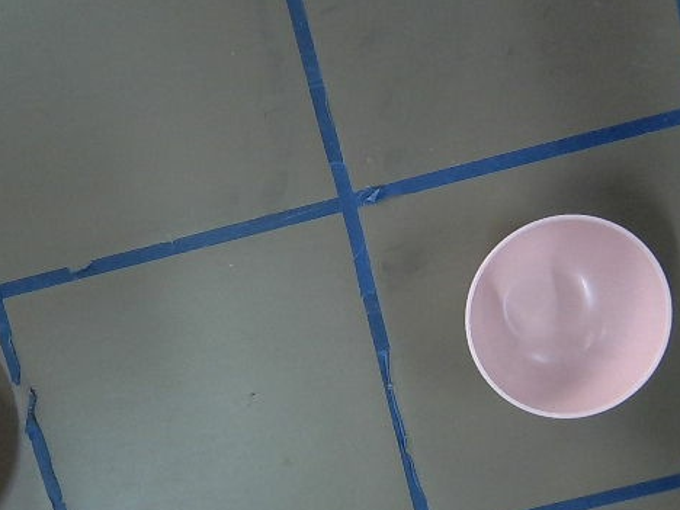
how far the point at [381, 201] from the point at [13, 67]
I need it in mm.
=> Close to 248 mm.
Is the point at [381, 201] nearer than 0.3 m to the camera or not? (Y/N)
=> N.
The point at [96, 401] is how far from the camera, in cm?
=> It's roughly 44.9 cm from the lens.
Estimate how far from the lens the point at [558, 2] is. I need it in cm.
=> Close to 42.5 cm.
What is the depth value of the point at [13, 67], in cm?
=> It's about 43.5 cm away.
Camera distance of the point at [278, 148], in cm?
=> 43.5 cm, roughly.
